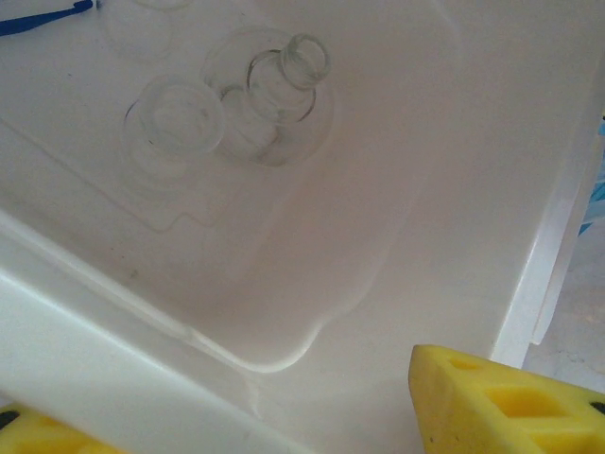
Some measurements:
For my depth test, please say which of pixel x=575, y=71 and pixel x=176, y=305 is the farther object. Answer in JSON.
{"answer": "pixel x=176, y=305"}

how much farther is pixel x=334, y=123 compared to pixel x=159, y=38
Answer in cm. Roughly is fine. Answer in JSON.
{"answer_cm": 4}

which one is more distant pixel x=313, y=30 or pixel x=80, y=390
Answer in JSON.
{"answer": "pixel x=313, y=30"}

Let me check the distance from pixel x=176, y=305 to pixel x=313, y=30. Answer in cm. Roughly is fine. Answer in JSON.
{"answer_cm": 21}

